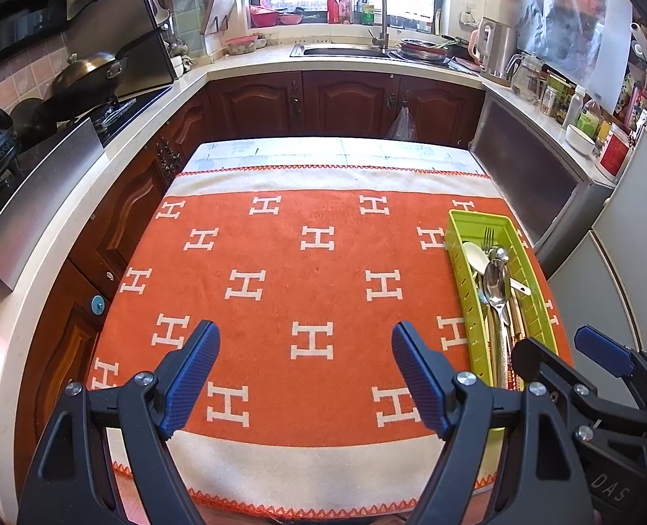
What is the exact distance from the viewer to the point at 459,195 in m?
0.455

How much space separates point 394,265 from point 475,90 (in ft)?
3.234

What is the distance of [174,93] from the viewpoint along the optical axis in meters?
0.593

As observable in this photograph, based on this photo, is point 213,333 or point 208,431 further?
point 208,431

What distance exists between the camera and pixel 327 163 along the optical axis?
499 millimetres

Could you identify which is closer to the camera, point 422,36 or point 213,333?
point 213,333

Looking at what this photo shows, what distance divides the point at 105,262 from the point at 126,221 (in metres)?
0.110

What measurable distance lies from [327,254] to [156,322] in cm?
24.6

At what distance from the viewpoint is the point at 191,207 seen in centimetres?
42.0

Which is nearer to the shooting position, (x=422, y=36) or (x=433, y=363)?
(x=433, y=363)

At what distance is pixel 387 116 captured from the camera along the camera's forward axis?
0.942 metres

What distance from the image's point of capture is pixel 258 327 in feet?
0.989

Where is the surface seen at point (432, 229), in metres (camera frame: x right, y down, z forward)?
(0.171, -0.051, 0.400)

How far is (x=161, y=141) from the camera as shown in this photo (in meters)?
0.559

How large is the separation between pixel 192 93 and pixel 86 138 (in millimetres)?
447

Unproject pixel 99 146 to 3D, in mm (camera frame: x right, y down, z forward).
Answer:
(-449, -230, 369)

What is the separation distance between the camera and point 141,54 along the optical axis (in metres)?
0.540

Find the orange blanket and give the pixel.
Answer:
[314,279]
